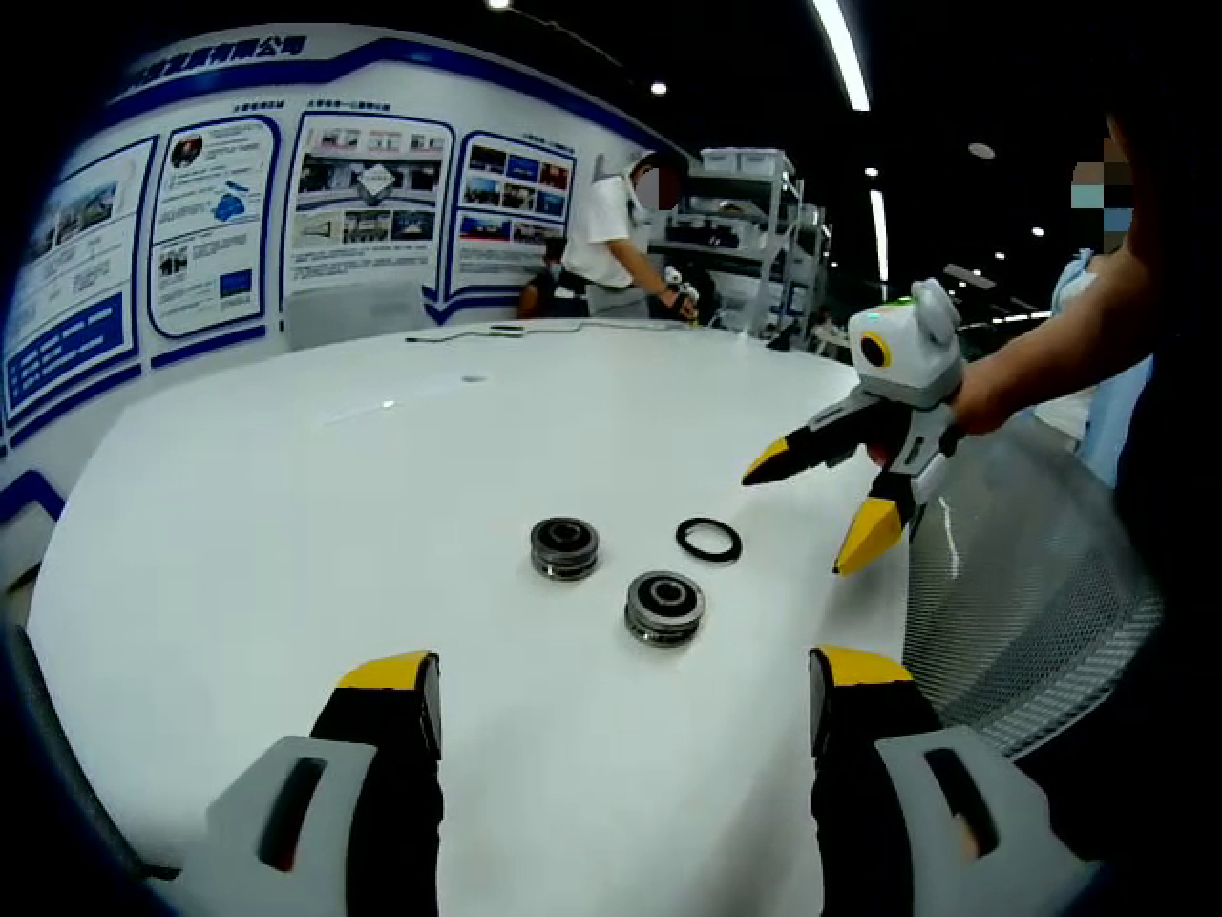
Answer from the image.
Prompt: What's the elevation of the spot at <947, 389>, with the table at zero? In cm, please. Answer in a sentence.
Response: The spot at <947, 389> is 14.8 centimeters above the table.

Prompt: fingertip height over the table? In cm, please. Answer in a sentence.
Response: The fingertips are 6.2 centimeters off the table.

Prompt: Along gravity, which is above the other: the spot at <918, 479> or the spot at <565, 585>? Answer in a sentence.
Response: The one that's higher is the spot at <918, 479>.

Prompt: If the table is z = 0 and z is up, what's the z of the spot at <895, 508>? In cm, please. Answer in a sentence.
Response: Measured up from the table, the spot at <895, 508> is at 8.6 centimeters.

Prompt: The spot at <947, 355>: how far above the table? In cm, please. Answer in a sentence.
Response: Relative to the table, the height of the spot at <947, 355> is 16.9 centimeters.

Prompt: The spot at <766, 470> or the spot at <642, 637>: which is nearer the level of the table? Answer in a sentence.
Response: The one that's lower is the spot at <642, 637>.

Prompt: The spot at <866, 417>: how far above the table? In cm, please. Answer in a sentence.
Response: Relative to the table, the height of the spot at <866, 417> is 10.4 centimeters.

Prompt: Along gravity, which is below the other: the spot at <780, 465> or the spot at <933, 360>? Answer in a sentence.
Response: Of the spot at <780, 465> and the spot at <933, 360>, the spot at <780, 465> is lower.

